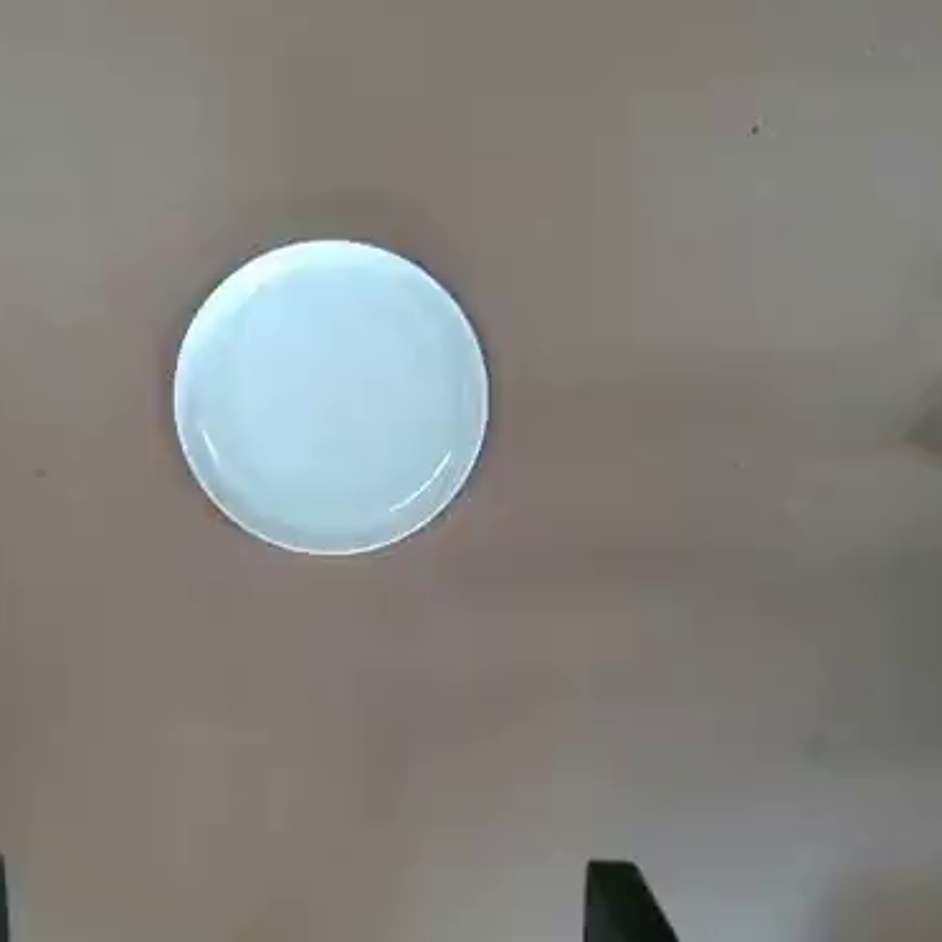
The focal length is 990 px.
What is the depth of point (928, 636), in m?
0.640
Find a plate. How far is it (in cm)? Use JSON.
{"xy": [330, 370], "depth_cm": 58.1}
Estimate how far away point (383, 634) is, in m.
0.639
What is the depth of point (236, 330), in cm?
57.3
